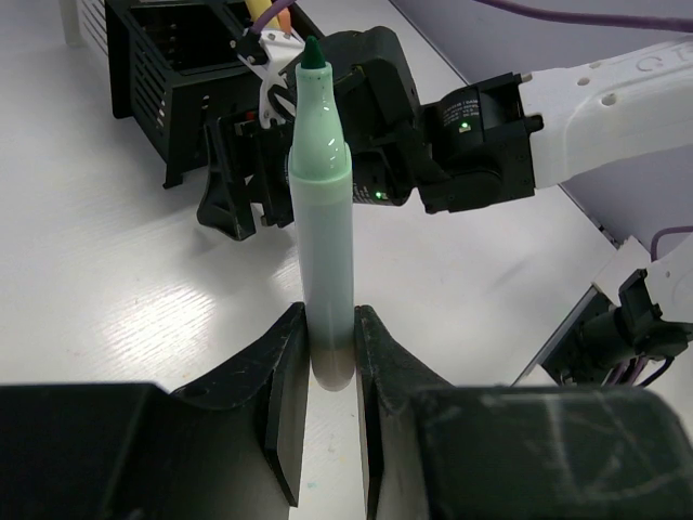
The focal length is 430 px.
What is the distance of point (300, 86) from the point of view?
85mm

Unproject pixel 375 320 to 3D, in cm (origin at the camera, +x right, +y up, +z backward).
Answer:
(0.7, -1.6, -12.4)

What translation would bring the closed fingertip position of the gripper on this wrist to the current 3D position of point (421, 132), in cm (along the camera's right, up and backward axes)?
(5.2, 10.2, -12.4)

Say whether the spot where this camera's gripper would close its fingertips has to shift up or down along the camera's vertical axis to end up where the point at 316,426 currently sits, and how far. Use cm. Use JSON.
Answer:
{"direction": "down", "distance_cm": 2.5}

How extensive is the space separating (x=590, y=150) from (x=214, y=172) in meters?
0.276

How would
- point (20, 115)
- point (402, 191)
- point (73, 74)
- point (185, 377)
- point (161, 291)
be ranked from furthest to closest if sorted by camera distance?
1. point (73, 74)
2. point (20, 115)
3. point (161, 291)
4. point (185, 377)
5. point (402, 191)

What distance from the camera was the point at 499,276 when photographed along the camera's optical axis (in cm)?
56.4

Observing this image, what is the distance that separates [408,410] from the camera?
0.033 meters

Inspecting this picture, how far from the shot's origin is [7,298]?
1.072ft

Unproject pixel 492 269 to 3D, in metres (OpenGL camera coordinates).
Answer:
(0.190, -0.004, -0.565)

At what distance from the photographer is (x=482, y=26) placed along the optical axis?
772mm

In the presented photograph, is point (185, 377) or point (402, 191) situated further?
point (185, 377)

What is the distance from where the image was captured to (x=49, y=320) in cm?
33.1

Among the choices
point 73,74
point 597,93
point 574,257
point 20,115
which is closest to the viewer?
point 597,93

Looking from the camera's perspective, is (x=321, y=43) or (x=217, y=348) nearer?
(x=321, y=43)

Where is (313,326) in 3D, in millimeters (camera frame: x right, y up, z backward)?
(-10, -17, -120)

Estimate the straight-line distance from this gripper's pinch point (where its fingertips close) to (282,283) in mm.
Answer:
287

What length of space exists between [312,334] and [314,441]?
1.04 inches

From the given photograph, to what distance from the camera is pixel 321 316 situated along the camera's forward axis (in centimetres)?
11.5

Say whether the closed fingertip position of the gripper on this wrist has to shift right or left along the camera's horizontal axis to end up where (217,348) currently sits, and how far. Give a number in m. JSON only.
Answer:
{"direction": "left", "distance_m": 0.111}

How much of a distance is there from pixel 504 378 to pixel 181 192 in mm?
410

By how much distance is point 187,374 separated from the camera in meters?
0.354

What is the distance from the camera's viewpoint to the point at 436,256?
0.535 metres

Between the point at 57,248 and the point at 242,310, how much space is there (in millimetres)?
164

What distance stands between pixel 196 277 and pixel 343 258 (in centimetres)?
32.4

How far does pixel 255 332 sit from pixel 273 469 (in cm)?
34.4

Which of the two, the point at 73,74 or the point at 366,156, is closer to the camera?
the point at 366,156
